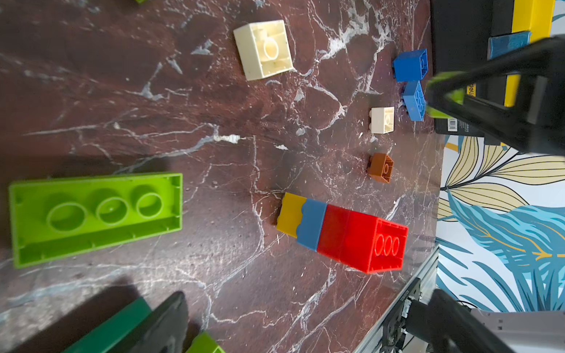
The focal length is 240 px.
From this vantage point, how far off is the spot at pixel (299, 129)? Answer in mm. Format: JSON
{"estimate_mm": 231}
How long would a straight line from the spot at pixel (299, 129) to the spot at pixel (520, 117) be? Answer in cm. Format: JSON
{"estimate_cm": 16.8}
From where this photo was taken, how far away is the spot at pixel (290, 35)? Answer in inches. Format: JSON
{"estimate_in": 8.2}
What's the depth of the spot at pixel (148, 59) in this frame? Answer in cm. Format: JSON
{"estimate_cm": 14.1}
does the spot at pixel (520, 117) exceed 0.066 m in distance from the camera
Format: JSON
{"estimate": true}
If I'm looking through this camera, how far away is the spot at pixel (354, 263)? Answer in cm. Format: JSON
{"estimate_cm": 14.9}
